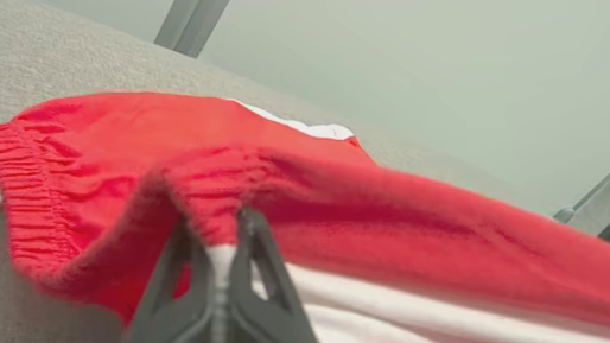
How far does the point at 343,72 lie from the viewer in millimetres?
928

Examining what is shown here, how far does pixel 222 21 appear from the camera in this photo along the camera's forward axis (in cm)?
79.7

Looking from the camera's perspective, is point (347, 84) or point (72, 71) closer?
point (72, 71)

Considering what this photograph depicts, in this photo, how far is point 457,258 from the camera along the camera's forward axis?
125 millimetres

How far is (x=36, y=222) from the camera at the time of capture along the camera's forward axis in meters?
0.171

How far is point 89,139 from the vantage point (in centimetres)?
21.7

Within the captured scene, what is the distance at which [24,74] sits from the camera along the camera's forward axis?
0.291 m

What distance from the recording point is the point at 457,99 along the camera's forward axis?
1.048 m

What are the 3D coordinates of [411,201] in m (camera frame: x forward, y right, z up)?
(0.120, 0.021, -0.006)

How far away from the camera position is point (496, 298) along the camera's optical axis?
0.127 metres

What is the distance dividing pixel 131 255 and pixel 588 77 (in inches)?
45.67

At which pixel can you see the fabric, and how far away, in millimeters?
(450,297), 124 millimeters

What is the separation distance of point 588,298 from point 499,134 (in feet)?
3.467

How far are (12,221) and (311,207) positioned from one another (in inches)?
4.24

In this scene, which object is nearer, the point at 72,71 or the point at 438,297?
the point at 438,297

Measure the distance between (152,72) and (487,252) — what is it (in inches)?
12.16

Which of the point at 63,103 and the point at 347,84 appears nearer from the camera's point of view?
the point at 63,103

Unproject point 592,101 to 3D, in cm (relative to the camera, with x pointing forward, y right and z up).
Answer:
(117.6, 52.4, 12.8)
